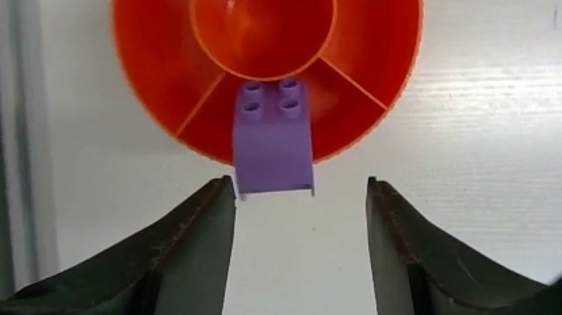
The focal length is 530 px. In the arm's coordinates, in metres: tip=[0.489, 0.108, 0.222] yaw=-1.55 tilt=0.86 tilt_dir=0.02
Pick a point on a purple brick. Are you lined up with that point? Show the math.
Purple brick: pixel (272, 157)
Spot straight below the gripper: (304, 167)
Gap right in the picture ≈ -0.013 m
Gap up in the picture ≈ 0.004 m
Picture right, in the arm's axes = (cos(yaw), sin(yaw)) = (cos(-1.55), sin(-1.55)) = (0.021, -1.000)
Picture up, in the arm's axes = (-sin(yaw), cos(yaw)) = (1.000, 0.021)
Move = gap right * picture right + gap up * picture up = -0.013 * (0.021, -1.000) + 0.004 * (1.000, 0.021) = (0.004, 0.013) m
Goal = tip + move = (0.489, 0.108) + (0.004, 0.013) = (0.493, 0.121) m
Length of the move = sqrt(0.004^2 + 0.013^2) = 0.014 m
Lined up (within 0.02 m)? 0.014 < 0.02, so yes
